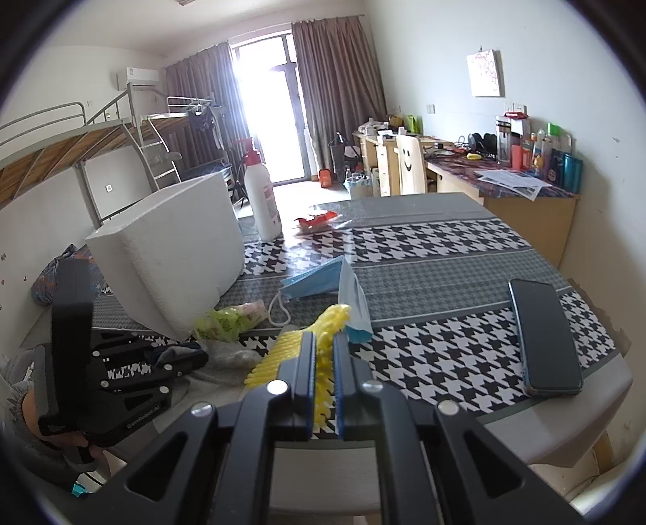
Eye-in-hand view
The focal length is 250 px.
Considering the location of the white pump bottle @ x=261, y=202, what displacement along the camera's left/right, up/down and forward/back would the red packet @ x=314, y=220 need to reach it? Give it in cm. Use signs: + is right and up and forward.

[-9.4, 2.8, -3.3]

In this gripper camera view, is the white pump bottle too wide to fit between fingers that open to 7 centimeters?

no

